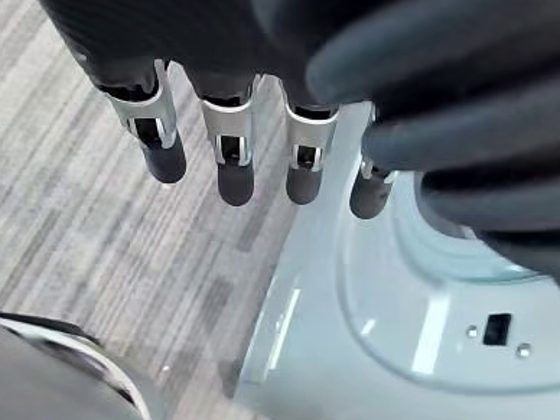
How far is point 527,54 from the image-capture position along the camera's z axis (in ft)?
0.16

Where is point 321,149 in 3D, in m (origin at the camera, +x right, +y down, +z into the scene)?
(0.015, -0.022, 0.160)

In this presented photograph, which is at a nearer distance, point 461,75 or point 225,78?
point 461,75

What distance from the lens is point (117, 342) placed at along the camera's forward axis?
53.0cm

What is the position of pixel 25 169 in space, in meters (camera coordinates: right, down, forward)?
(-0.283, -0.042, 0.546)

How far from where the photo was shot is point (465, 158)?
2.41 inches

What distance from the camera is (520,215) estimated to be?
6.0 cm

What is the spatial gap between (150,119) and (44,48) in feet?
1.66

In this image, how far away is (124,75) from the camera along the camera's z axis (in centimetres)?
12.1

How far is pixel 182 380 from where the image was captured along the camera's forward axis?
539 mm

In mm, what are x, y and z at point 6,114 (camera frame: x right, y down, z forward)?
(-303, -103, 554)

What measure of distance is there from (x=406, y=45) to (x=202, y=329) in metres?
0.54

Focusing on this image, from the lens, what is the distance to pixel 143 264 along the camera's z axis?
556 millimetres

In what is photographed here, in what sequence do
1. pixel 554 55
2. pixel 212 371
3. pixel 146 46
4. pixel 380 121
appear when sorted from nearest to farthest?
pixel 554 55, pixel 380 121, pixel 146 46, pixel 212 371

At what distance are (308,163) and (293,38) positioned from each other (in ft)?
0.32

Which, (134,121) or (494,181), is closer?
(494,181)

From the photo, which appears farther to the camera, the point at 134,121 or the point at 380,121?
the point at 134,121

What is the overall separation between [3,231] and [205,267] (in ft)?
0.71

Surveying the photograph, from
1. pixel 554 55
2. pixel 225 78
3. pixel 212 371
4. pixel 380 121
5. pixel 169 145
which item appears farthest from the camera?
pixel 212 371

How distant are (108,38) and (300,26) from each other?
48 millimetres

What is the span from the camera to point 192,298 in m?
0.56

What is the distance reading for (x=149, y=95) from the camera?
0.465ft

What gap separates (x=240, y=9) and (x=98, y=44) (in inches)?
1.50
